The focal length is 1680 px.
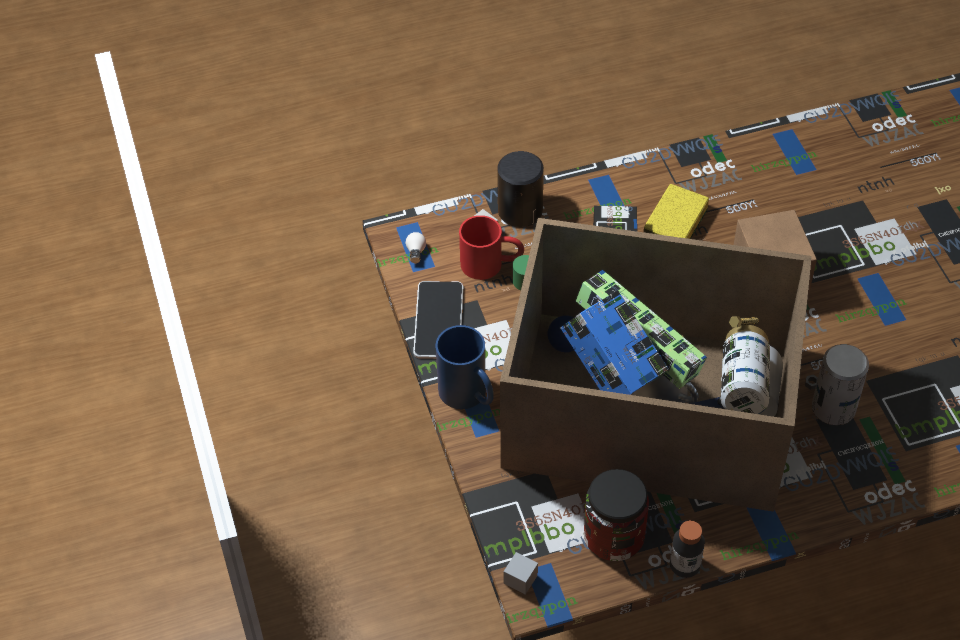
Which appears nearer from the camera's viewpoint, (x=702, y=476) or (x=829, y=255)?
(x=702, y=476)

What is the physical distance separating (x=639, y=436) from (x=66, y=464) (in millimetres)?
1427

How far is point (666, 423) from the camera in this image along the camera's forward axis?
90.28 inches

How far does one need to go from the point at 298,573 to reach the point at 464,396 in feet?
2.64

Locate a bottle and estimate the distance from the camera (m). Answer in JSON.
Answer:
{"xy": [687, 550], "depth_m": 2.297}

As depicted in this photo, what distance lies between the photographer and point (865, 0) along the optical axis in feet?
13.41

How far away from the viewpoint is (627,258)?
248.7cm

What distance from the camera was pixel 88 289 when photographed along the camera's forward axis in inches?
140.69

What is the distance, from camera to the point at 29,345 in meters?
3.48

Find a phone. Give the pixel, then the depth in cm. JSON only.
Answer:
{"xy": [436, 314], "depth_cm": 263.1}

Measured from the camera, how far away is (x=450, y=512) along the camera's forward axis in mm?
3226

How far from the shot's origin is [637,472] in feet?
7.89

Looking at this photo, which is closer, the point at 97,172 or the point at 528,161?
the point at 528,161

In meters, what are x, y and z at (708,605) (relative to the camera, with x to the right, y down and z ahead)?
(0.421, 0.526, 3.097)

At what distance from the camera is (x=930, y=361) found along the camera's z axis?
257.2 cm

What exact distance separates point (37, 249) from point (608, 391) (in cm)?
173.0

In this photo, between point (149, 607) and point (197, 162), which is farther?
point (197, 162)

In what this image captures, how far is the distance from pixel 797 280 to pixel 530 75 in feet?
5.32

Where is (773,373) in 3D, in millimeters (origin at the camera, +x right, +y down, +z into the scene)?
(426, 78, 2440)
